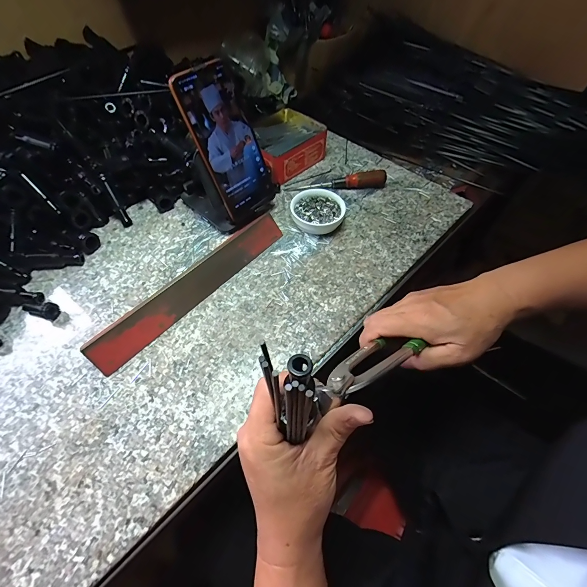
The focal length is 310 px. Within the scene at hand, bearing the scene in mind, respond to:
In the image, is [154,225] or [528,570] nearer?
[528,570]

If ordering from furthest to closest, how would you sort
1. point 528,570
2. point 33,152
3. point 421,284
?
1. point 421,284
2. point 33,152
3. point 528,570

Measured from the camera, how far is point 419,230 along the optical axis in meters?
0.435

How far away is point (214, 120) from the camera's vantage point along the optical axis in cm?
35.7

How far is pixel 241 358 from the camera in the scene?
323 millimetres

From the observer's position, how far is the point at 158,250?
410mm

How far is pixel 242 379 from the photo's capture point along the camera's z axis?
31.1cm

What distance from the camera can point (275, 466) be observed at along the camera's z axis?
0.655 ft

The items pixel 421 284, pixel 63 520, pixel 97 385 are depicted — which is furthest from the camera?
pixel 421 284

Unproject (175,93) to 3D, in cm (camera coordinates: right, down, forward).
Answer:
(-12.3, -20.8, 32.6)

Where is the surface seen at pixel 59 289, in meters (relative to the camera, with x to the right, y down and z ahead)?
(-0.277, -0.004, 0.372)

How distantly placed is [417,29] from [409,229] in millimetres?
460

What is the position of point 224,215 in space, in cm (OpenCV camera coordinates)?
(-9.2, -10.6, 42.2)

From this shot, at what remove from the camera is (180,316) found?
1.146ft

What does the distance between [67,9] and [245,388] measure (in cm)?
62.4

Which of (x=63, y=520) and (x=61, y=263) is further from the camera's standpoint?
(x=61, y=263)

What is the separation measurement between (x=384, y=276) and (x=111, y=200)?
1.232 ft

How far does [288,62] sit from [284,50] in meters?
0.022

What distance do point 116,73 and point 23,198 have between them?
0.248 m

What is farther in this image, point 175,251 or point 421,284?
point 421,284

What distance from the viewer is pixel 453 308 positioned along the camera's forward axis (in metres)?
0.276

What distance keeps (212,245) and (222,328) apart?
0.128 metres

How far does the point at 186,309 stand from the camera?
1.159 ft
